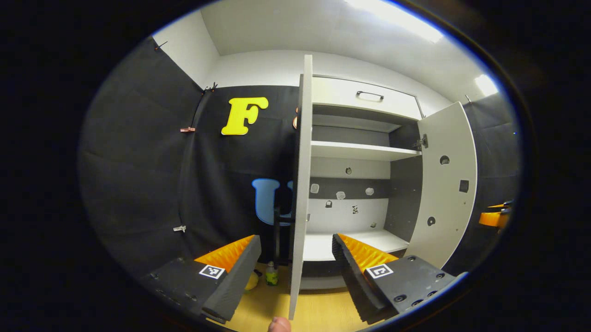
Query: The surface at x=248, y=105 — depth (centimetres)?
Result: Maybe 83.0 centimetres.
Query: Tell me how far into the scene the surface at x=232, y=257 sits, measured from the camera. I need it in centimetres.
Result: 8.8 centimetres from the camera.
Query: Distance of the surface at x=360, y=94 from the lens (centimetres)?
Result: Roughly 39.3 centimetres.
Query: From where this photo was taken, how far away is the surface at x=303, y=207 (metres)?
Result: Looks like 0.195 metres.
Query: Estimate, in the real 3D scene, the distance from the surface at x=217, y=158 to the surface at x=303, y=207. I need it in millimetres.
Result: I'd say 759 millimetres.
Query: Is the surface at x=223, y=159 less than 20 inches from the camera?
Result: No.
